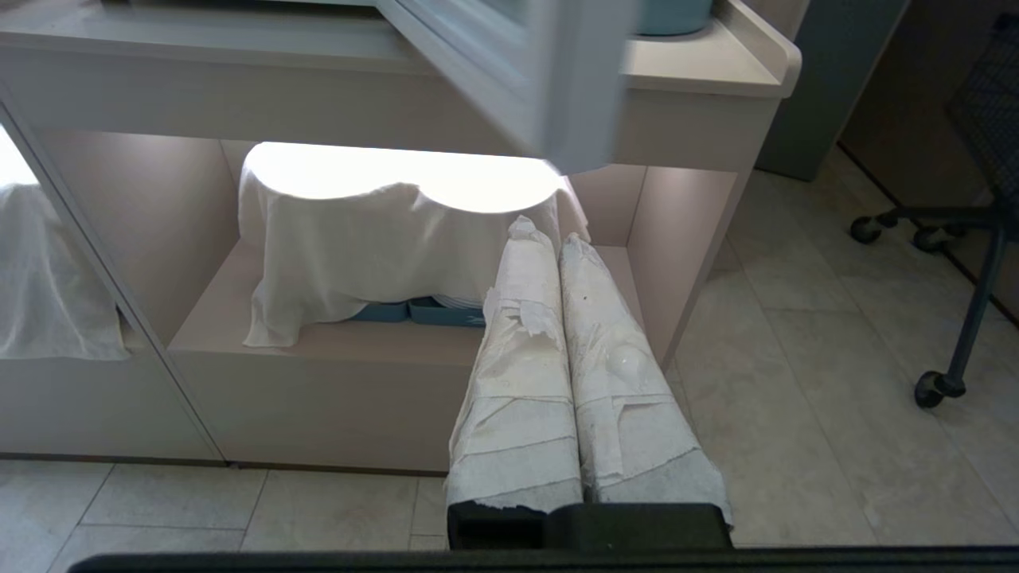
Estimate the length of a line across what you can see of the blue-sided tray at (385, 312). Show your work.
Actual span ≈ 8.8 cm
Opposite edges: (357, 314), (407, 311)
Span in pixels = sqrt((407 - 357)^2 + (314 - 311)^2) = 50 px
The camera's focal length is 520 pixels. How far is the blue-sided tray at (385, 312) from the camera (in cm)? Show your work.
Distance from the camera = focal length * actual span / span in pixels = 520 * 8.8 / 50 = 91.5 cm
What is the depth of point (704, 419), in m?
1.29
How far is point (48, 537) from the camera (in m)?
1.01
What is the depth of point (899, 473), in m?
1.24
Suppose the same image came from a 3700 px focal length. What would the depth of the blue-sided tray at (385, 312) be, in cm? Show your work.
Distance from the camera = focal length * actual span / span in pixels = 3700 * 8.8 / 50 = 651.2 cm
